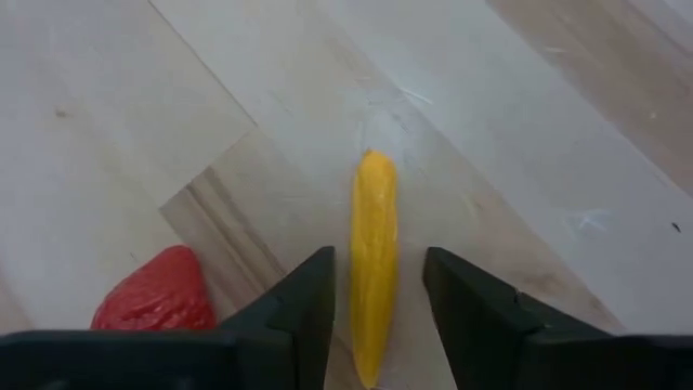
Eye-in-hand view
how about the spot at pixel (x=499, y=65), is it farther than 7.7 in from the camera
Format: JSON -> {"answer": false}
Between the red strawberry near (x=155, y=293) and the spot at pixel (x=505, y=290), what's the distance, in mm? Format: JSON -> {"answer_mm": 85}
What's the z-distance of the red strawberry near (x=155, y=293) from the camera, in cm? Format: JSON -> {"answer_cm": 9.1}
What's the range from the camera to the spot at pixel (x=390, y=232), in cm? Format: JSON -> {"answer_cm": 10.5}
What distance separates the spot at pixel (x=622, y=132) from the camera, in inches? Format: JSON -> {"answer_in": 4.5}
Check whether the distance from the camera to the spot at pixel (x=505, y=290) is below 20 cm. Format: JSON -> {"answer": true}
